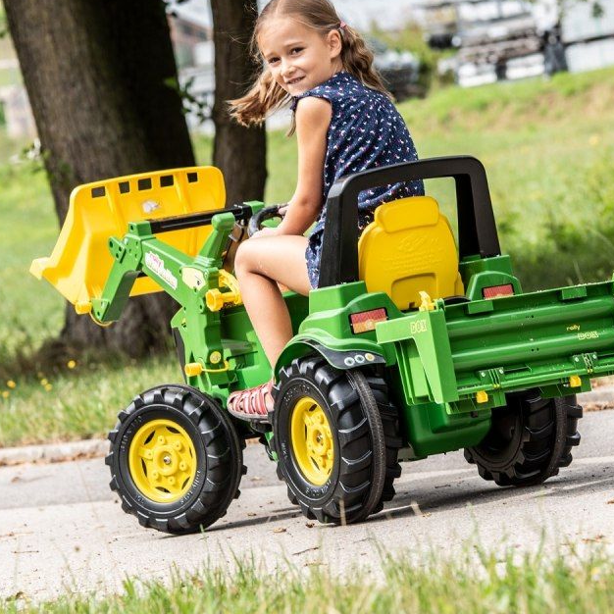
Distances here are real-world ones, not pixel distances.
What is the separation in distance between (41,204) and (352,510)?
124 ft

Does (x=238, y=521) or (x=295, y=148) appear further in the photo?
(x=295, y=148)

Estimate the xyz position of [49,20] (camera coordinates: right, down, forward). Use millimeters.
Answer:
(-2073, -2310, 12461)

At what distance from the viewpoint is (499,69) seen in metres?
43.8

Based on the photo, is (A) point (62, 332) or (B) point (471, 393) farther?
(A) point (62, 332)

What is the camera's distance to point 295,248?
20.0 ft

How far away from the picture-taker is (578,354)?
19.4 feet

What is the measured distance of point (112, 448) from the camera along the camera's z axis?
265 inches

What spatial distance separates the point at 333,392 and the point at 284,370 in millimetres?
377

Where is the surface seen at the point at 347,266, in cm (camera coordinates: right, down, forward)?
(16, -16, 588)

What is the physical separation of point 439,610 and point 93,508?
425 cm

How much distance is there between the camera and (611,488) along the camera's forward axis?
5.97m

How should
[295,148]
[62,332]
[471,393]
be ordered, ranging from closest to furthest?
[471,393] < [62,332] < [295,148]

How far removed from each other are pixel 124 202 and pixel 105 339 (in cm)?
573

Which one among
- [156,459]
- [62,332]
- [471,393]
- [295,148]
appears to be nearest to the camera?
[471,393]

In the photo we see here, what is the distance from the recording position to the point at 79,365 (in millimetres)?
12477

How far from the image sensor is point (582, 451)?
7.51m

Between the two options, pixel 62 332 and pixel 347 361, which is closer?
pixel 347 361

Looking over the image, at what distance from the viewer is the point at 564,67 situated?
42.2 m

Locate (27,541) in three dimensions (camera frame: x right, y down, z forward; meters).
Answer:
(-1.29, 1.08, 7.16)

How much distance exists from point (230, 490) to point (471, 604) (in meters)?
2.67

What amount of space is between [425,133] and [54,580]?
31.1 meters

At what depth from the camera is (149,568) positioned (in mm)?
5908
